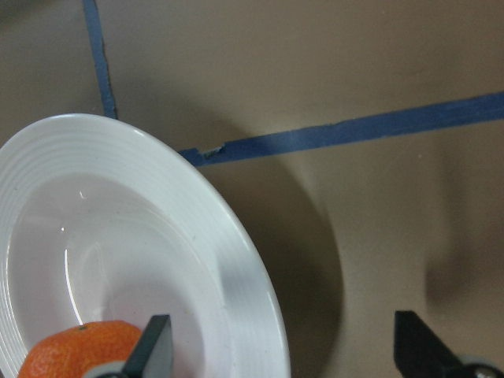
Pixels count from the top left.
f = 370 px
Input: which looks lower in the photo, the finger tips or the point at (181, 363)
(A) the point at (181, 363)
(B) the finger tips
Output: A
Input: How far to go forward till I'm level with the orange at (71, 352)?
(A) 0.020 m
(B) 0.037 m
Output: A
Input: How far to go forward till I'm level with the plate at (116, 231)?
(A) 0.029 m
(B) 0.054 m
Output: B
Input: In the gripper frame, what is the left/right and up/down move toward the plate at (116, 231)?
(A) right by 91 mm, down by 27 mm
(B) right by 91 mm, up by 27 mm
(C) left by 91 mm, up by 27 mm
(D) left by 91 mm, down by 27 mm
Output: C
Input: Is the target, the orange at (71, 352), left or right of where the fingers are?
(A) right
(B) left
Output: B
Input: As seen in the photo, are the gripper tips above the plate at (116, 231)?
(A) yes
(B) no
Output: B
